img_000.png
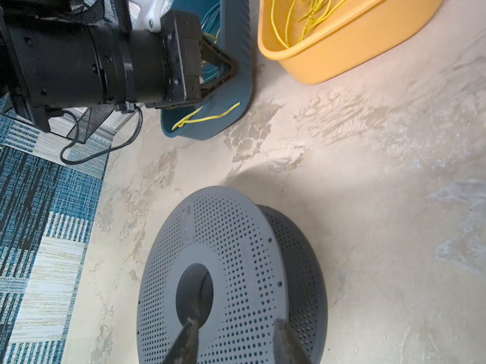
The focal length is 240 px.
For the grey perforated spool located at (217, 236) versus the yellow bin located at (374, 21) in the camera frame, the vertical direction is down.
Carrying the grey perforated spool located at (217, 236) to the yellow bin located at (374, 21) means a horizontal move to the right in the frame.
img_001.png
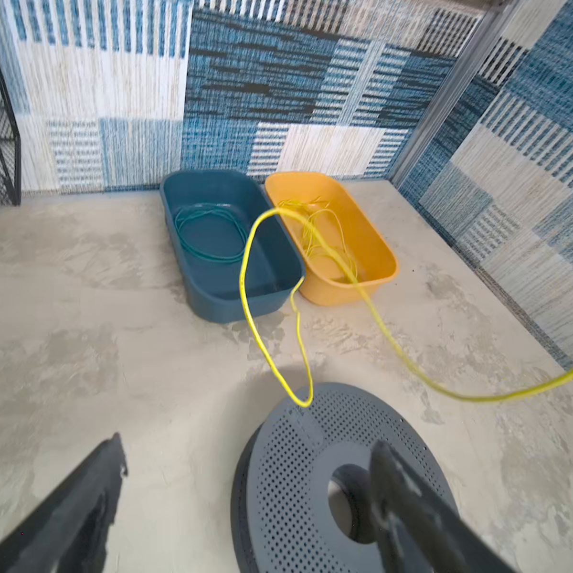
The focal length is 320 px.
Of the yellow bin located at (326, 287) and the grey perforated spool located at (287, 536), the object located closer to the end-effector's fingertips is the grey perforated spool.
